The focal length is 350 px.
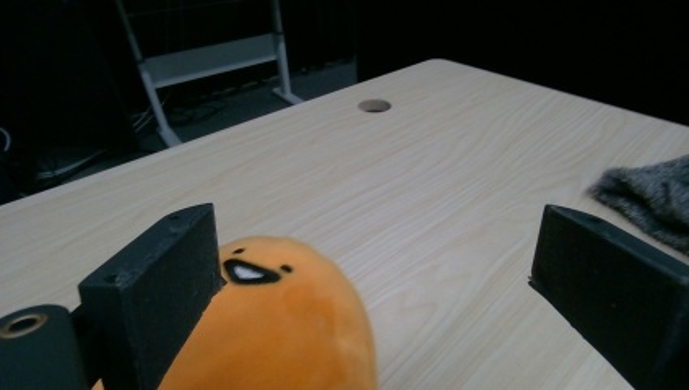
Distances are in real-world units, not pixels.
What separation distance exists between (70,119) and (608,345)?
6.545 ft

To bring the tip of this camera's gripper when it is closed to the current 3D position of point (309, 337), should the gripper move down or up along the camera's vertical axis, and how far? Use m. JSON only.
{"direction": "down", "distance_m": 0.050}

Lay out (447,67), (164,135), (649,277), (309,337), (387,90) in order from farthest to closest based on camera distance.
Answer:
1. (164,135)
2. (447,67)
3. (387,90)
4. (309,337)
5. (649,277)

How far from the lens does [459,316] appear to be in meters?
0.250

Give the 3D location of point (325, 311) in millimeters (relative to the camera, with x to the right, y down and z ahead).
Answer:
(-8, 50, 153)

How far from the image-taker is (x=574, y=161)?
0.395m

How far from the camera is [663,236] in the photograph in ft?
0.957

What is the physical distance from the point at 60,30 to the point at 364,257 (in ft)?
5.600

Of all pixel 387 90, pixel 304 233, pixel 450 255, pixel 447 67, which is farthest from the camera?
pixel 447 67

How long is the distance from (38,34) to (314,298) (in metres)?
1.829

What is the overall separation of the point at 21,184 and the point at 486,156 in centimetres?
191.2

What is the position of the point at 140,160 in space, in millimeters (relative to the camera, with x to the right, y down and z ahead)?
(-250, -43, 430)

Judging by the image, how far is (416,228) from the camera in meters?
0.321

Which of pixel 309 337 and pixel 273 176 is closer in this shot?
pixel 309 337

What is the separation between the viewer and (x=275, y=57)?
209.8 centimetres

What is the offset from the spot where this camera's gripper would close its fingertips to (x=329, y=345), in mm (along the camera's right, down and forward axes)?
(-16, 54, 31)

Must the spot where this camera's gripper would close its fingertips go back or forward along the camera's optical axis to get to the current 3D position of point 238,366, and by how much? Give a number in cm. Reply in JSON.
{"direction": "forward", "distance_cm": 1.8}

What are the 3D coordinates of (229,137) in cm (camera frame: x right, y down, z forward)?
(-15.2, -7.7, 46.6)

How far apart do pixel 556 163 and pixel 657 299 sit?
38.3cm

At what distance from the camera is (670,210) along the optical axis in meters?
0.289

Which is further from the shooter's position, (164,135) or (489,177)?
(164,135)

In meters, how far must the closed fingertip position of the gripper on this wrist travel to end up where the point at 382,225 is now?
0.215

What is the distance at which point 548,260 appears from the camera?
0.092m

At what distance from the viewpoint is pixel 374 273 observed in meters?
0.282

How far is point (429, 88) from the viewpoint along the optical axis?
1.879 ft

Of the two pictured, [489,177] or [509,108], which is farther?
[509,108]

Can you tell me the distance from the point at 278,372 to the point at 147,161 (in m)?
0.380
